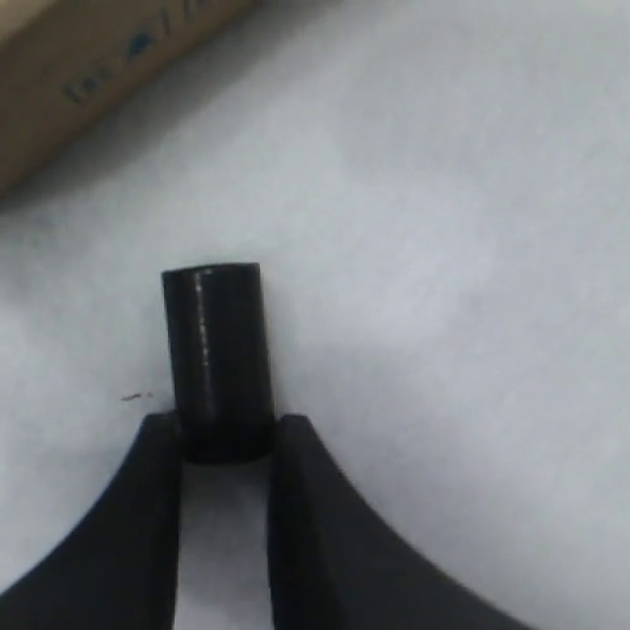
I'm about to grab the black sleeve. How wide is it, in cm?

2cm

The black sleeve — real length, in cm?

3cm

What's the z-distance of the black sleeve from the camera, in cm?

11cm

